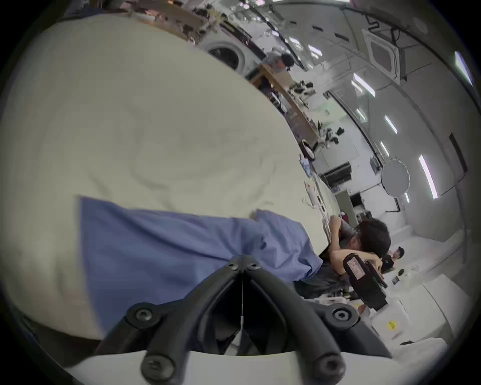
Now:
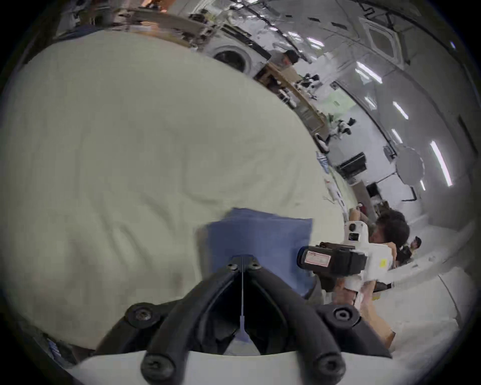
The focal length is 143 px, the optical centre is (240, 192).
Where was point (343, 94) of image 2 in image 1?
[335, 104]
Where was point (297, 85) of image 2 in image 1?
[290, 91]
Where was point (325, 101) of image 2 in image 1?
[316, 110]
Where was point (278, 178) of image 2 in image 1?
[250, 174]
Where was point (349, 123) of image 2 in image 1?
[337, 133]
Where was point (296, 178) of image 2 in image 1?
[272, 176]
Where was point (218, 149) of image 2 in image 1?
[182, 135]
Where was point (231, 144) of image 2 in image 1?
[199, 131]
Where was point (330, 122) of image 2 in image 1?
[318, 130]
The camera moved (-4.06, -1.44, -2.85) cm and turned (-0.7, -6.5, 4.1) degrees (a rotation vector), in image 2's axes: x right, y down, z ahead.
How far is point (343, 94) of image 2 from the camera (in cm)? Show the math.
Match in image 1: (335, 104)
Lens distortion: too large to triangulate
Depth ≈ 342.9 cm
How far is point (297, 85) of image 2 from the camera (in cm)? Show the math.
Match in image 1: (290, 91)
Lens distortion: too large to triangulate
Depth ≈ 336.9 cm
